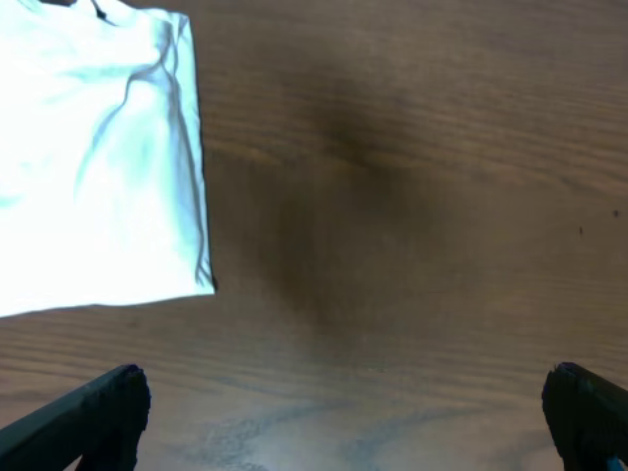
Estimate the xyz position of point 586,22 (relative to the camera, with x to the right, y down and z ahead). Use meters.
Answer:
(0.271, -0.212, 0.398)

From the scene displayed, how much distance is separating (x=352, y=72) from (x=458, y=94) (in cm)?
9.8

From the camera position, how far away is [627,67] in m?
0.385

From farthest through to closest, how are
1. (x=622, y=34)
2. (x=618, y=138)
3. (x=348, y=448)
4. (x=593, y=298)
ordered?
(x=622, y=34)
(x=618, y=138)
(x=593, y=298)
(x=348, y=448)

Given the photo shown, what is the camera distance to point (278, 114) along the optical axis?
0.366 meters

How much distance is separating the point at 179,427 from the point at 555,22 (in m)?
0.486

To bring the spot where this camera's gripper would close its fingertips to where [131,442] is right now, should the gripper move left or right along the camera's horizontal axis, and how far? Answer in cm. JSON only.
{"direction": "left", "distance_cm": 4.5}

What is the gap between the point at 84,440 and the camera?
7.7cm

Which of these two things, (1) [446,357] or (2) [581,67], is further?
(2) [581,67]

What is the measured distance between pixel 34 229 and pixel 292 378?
7.79 inches

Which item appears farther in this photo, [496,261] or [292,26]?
[292,26]

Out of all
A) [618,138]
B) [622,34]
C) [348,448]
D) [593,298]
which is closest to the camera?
[348,448]

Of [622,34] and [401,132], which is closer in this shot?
[401,132]

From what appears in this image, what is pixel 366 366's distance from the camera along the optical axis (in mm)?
313

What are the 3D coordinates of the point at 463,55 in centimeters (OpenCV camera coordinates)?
(14.0, -16.8, 38.5)

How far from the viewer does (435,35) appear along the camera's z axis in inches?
15.36

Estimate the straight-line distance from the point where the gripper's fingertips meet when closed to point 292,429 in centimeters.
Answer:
23.3

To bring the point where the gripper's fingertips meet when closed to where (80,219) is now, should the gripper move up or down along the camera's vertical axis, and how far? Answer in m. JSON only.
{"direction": "up", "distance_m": 0.045}

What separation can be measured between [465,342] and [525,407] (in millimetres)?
65

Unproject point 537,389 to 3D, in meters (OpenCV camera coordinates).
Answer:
(0.170, 0.117, 0.309)

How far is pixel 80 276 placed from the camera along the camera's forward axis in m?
0.294

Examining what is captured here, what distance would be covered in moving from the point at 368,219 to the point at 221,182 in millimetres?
122

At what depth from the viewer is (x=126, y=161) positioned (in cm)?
30.9

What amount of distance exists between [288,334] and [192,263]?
0.086 metres

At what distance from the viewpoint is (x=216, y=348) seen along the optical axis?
316 millimetres

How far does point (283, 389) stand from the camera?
1.014 ft

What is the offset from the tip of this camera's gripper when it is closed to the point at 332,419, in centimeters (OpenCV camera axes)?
(0.7, 9.8, 20.9)
